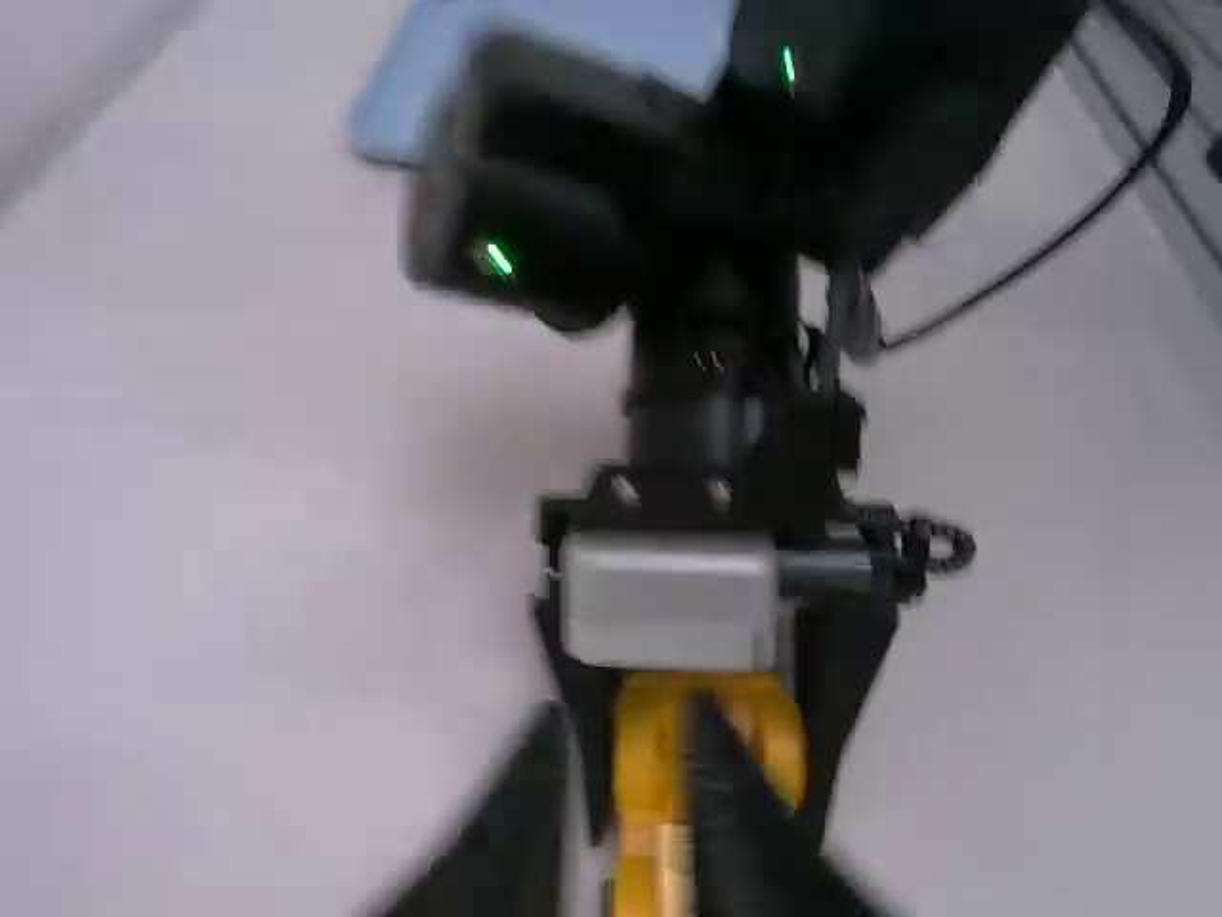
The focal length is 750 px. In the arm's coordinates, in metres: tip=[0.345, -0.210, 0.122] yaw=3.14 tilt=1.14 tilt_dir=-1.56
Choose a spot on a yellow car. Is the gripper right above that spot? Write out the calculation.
Yellow car: pixel (650, 736)
Going straight down, the gripper lands at: (649, 903)
Gap right in the picture ≈ 0.001 m
Gap up in the picture ≈ 0.043 m
Picture right, in the arm's axes = (cos(yaw), sin(yaw)) = (cos(3.14), sin(3.14)) = (-1.000, 0.002)
Picture up, in the arm's axes = (-sin(yaw), cos(yaw)) = (-0.002, -1.000)
Move = gap right × picture right + gap up × picture up = 0.001 × (-1.000, 0.002) + 0.043 × (-0.002, -1.000) = (-0.001, -0.043) m
Goal = tip + move = (0.345, -0.210) + (-0.001, -0.043) = (0.344, -0.253) m
Length of the move = √((-0.001)² + (-0.043)²) = 0.043 m
Lined up (within 0.02 m)? 0.043 ≥ 0.02, so no
